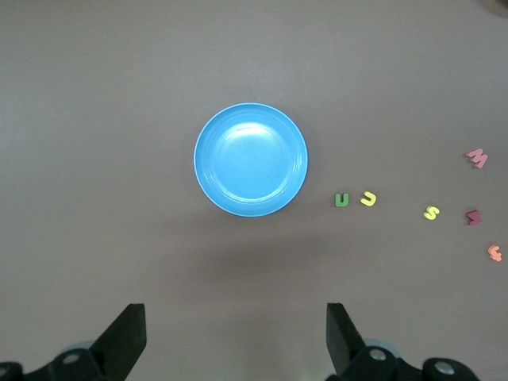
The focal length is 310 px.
In the end effector frame, what up/down move lines me up with the blue plate at pixel <251, 150>?
[1] 4.2 inches up
[2] 4.2 inches down
Answer: 1
i need the depth for the blue plate at pixel <251, 150>
[1] 45.9 inches
[2] 21.6 inches
Answer: 2
